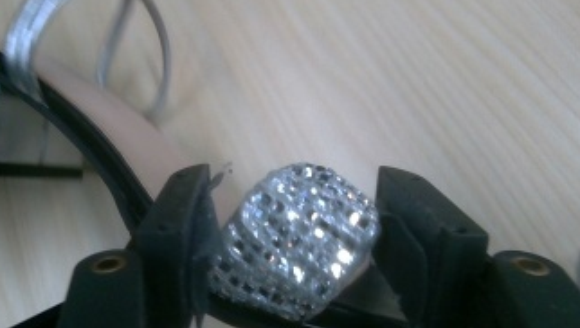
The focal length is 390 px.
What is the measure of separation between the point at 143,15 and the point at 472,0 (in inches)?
7.92

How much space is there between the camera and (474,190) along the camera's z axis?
0.202 meters

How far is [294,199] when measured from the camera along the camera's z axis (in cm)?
9.3

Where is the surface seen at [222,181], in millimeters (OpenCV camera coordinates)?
(-34, 9, 194)

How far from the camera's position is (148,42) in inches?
8.88

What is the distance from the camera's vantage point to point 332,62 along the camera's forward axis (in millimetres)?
227

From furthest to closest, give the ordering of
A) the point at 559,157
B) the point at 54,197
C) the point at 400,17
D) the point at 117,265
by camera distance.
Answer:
the point at 400,17 > the point at 559,157 > the point at 54,197 > the point at 117,265

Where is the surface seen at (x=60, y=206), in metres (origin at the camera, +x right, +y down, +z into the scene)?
(-0.115, 0.021, 0.186)

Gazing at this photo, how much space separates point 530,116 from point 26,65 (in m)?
0.244

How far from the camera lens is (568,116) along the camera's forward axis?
22.1 centimetres

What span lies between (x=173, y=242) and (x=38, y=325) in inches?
1.00

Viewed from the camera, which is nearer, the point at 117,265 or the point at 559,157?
the point at 117,265

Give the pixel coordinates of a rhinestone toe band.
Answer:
(299, 231)

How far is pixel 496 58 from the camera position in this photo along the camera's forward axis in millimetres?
234

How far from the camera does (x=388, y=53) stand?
0.231m

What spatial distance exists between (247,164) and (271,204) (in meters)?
0.109

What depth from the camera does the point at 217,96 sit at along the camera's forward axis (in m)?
0.214

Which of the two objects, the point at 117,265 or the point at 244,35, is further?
the point at 244,35
